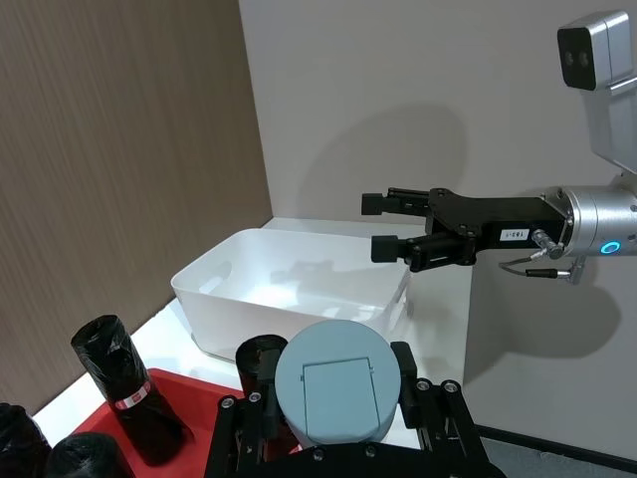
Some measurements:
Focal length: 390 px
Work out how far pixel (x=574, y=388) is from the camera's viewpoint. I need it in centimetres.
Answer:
Roughly 94.2 cm
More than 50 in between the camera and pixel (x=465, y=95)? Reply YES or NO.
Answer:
NO
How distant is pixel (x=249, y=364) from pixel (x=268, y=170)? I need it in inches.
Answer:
Roughly 27.9 in
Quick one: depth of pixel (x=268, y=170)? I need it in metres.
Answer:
Roughly 0.949 m
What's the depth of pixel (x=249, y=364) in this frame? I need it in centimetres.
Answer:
Roughly 28.9 cm
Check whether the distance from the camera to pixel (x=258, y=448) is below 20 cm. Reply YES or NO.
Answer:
YES
